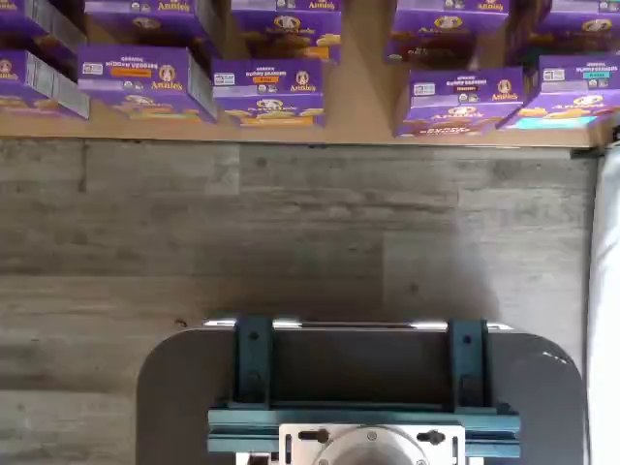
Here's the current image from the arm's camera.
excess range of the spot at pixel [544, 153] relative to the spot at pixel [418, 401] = 31.7 cm
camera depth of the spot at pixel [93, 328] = 100.6 cm
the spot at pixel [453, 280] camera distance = 98.8 cm
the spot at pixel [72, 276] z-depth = 100.7 cm
